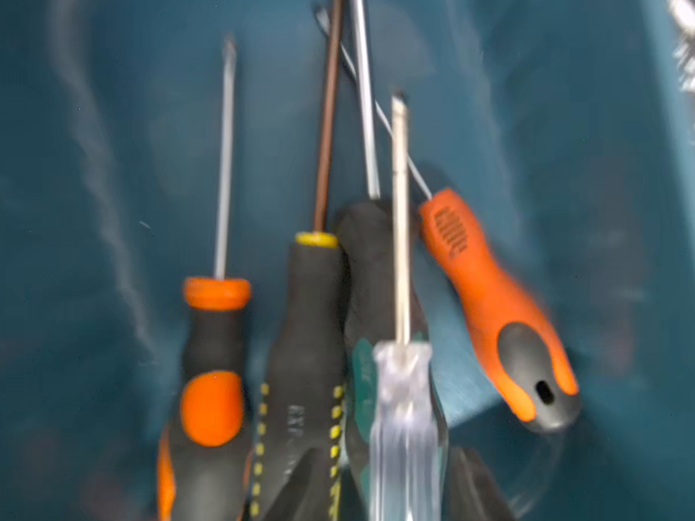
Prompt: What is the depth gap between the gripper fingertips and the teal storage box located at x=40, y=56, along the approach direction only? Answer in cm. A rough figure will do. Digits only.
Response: 6

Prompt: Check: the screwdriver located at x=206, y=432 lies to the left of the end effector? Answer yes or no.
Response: Yes.

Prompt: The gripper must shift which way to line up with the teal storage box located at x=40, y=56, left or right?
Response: left

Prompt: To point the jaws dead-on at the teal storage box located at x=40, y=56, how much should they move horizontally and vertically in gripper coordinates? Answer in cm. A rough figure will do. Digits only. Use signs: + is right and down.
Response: [-10, -9]

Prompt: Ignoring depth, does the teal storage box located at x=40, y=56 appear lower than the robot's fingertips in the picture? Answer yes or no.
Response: No.

